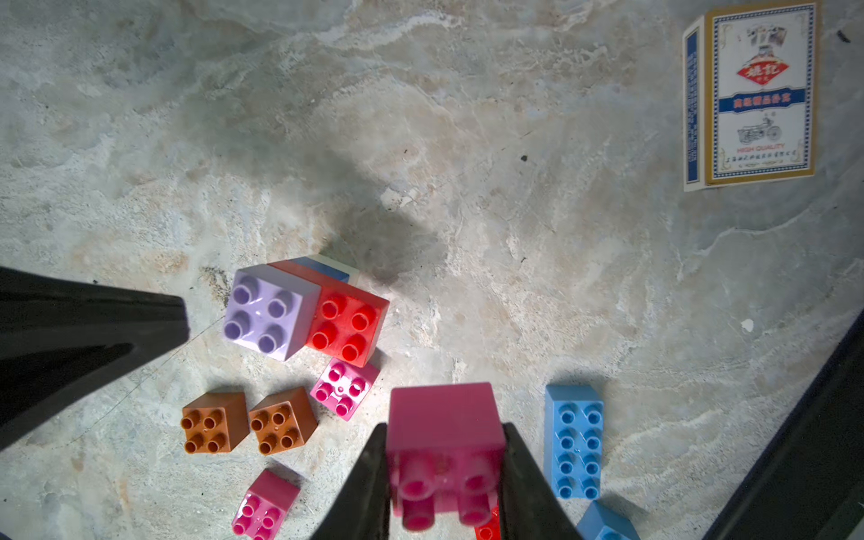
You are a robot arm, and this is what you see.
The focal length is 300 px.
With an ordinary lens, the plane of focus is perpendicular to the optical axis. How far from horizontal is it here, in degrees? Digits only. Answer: 10
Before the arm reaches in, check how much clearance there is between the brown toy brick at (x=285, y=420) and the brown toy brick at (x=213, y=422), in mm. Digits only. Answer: 17
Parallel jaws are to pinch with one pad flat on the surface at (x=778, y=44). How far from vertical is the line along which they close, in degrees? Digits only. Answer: 5
